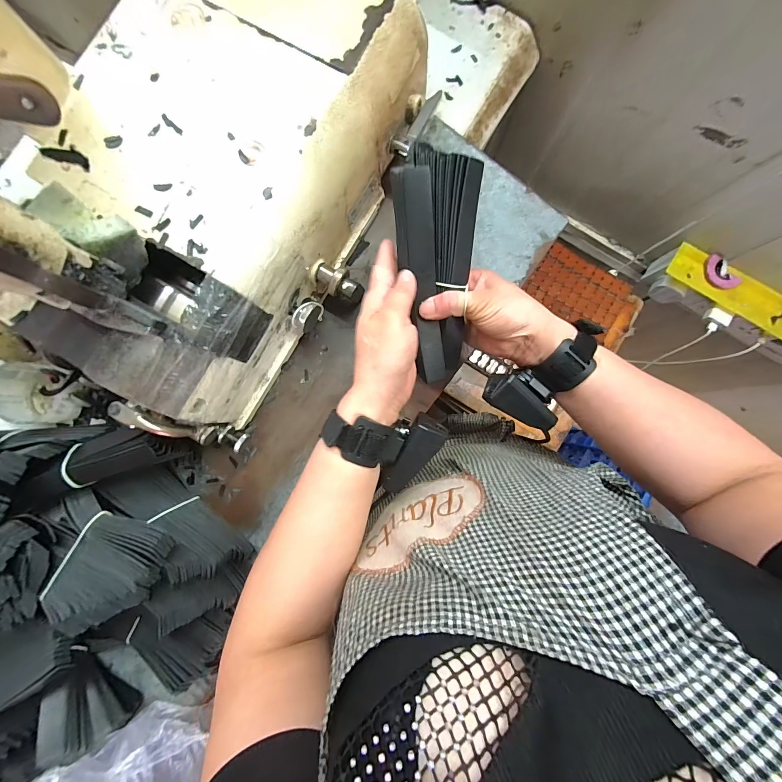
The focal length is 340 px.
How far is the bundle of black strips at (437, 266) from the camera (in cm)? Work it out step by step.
Edge pixels: (454, 153), (428, 385)
Physical size ≈ 20.3 cm
Size in pixels = √((454 - 428)² + (385 - 153)²) = 233 px
Distance = focal length · physical size / size in pixels = 340 · 20.3 / 233 = 29.6 cm
